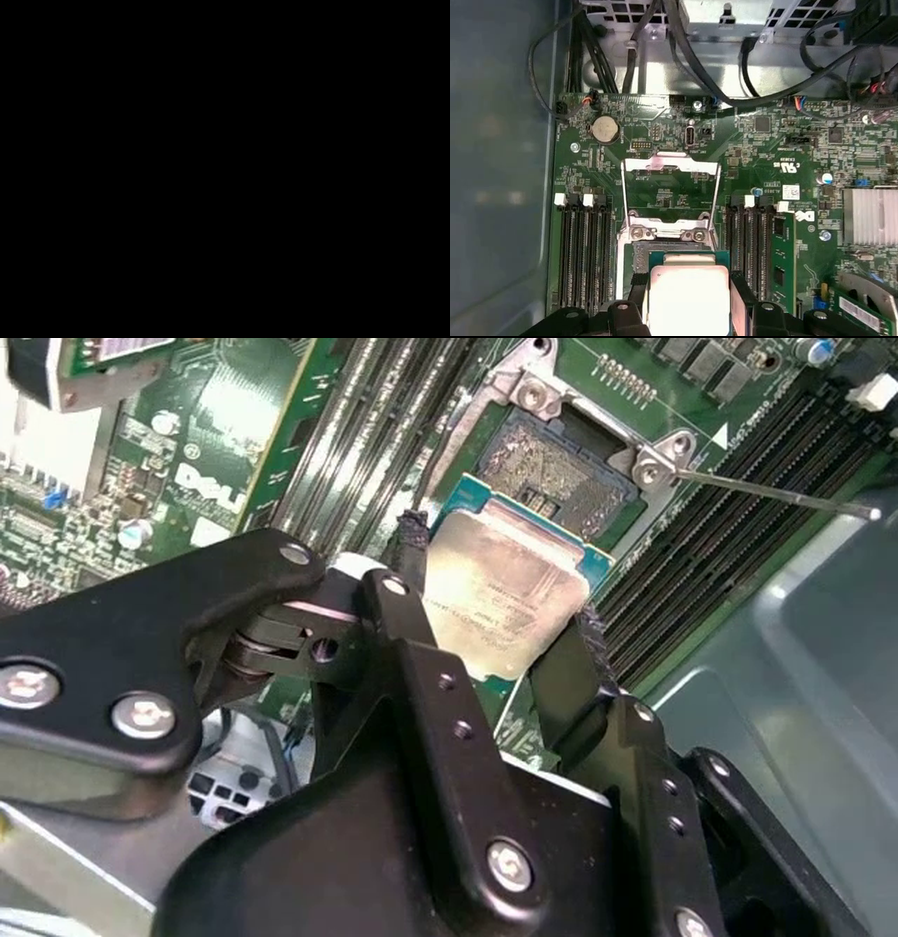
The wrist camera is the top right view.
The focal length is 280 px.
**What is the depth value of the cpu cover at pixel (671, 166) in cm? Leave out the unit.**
21.5

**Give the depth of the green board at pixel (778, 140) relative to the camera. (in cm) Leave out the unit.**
21.7

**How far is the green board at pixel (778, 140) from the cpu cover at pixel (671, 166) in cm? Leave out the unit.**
8.7

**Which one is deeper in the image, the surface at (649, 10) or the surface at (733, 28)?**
surface at (649, 10)

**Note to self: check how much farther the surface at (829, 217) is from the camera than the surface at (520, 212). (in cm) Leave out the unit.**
3.8

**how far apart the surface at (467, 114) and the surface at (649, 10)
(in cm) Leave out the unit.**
14.8

